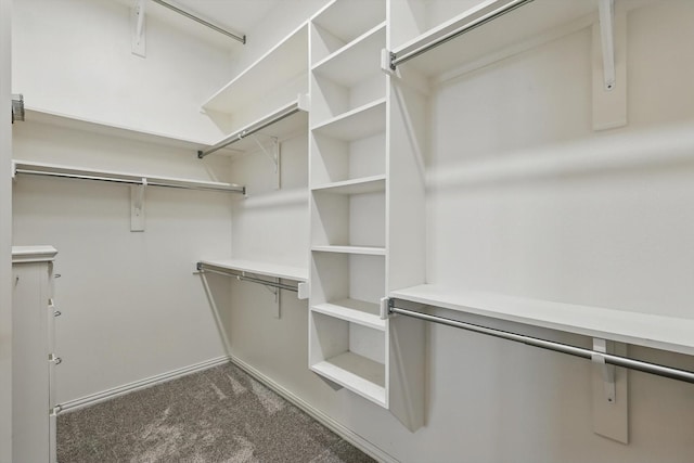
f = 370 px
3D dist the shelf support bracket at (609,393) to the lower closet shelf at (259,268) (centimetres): 145
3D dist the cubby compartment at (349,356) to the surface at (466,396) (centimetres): 48
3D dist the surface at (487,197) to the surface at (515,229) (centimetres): 13
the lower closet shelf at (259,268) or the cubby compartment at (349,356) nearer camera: cubby compartment
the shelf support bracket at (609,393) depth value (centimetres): 101
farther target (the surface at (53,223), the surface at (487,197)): surface at (53,223)
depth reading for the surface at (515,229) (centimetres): 116
